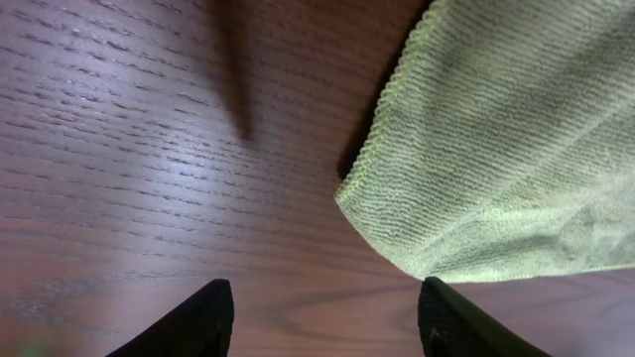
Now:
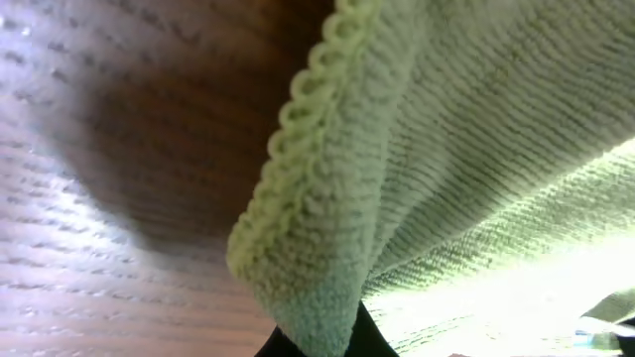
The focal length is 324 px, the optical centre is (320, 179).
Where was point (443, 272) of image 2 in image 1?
[476, 205]
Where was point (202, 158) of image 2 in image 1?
[329, 139]
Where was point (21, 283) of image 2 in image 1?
[241, 210]
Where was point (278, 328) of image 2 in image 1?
on the gripper
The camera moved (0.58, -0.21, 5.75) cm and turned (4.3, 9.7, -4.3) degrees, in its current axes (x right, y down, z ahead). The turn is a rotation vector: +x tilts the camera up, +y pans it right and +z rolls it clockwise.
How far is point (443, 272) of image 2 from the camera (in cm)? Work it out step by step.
In image 1: (476, 205)
Lens distortion: small
Without the rotation = (476, 205) rotated by (-4.3, -9.7, 4.3) degrees = (411, 236)
Disparity in y = 236 - 272 = -36 px
Pixels from centre = 236 - 179 = 57 px
Depth = (focal length * move down - pixels from centre * move ahead) / disparity = (324 * (-0.21) - 57 * 5.75) / (-36) = (-68.04 - 327.75) / (-36) = -395.79 / (-36) = 11.0 cm
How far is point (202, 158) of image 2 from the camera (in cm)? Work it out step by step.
In image 1: (329, 139)
Lens distortion: small
Without the rotation = (329, 139) rotated by (-4.3, -9.7, 4.3) degrees = (276, 162)
Disparity in x = 276 - 202 = 74 px
Pixels from centre = 276 - 320 = -44 px
Depth = (focal length * move right - pixels from centre * move ahead) / disparity = (324 * 0.58 - (-44) * 5.75) / 74 = (187.92 - (-253)) / 74 = 440.92 / 74 = 6.0 cm
